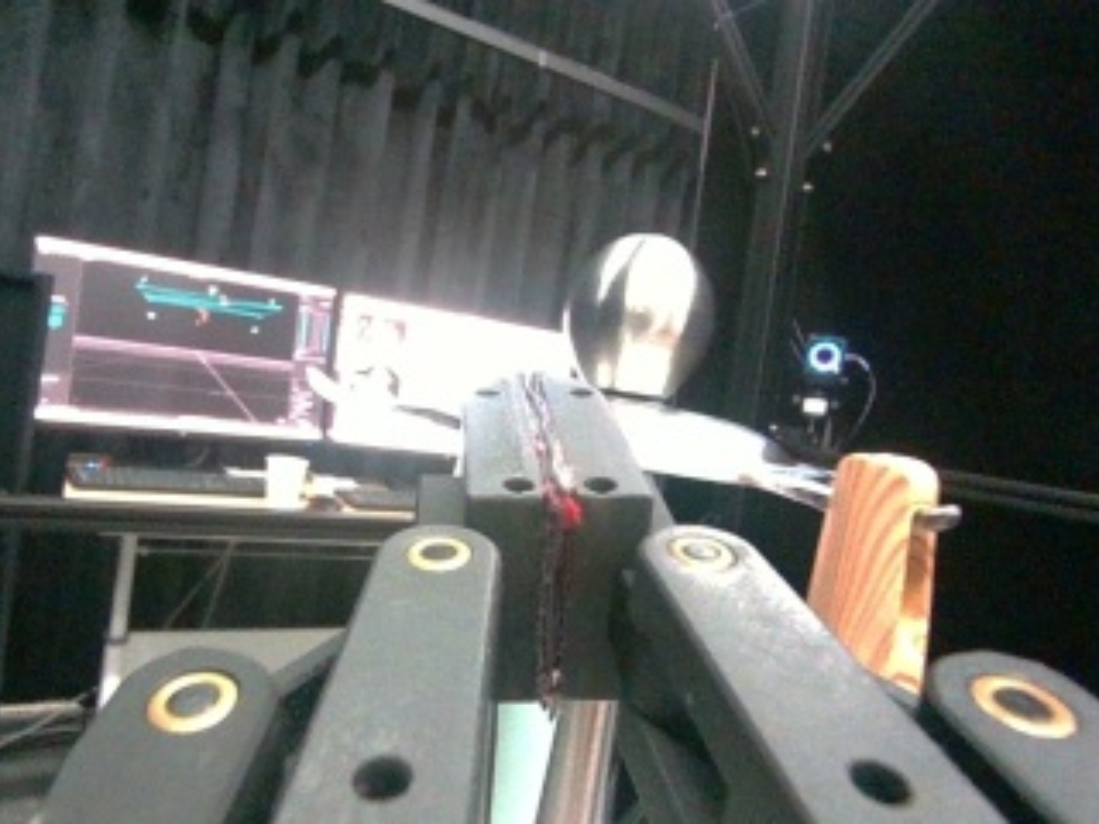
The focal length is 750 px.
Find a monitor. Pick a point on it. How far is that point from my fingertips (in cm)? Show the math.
Where the fingertips would meet: pixel (524, 455), depth ≈ 11.2 cm
Monitor: pixel (187, 341), depth ≈ 147.1 cm
Ahead = object depth − fingertip depth = 147.1 − 11.2 = 135.9 cm
Right of the fingertips ≈ -53.8 cm
Down from the fingertips ≈ -14.5 cm
Straight-line distance = √(ahead² + right² + down²) = √(135.9² + (-53.8)² + (-14.5)²) = 146.9 cm
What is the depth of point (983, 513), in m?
1.154
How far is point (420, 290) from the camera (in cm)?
211.8
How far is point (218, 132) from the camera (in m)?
1.841
